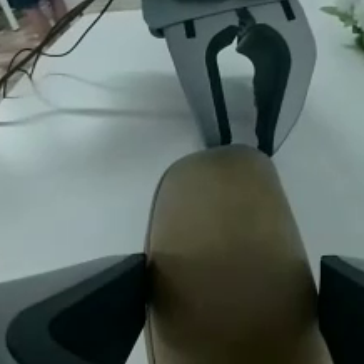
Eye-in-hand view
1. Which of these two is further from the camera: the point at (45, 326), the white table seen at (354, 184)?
The white table seen at (354, 184)
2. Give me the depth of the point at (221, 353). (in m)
0.097 m
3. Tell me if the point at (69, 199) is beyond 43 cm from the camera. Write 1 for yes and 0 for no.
0
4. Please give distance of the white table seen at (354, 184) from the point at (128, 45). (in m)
0.319 m
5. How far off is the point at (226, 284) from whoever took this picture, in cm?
10.6 cm
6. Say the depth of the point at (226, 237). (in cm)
11.3 cm
